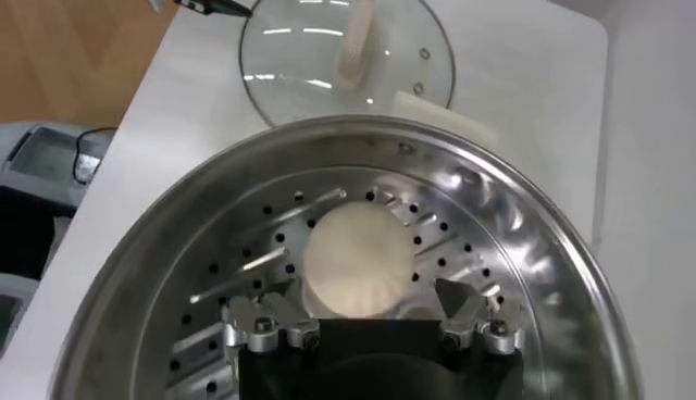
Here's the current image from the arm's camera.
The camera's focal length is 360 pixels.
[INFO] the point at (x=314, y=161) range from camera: 25 cm.
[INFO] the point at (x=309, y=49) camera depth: 46 cm.
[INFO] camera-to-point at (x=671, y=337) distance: 38 cm.
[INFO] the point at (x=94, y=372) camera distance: 17 cm.
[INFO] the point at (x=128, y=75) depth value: 116 cm.
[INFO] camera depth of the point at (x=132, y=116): 41 cm.
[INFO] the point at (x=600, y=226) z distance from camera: 46 cm.
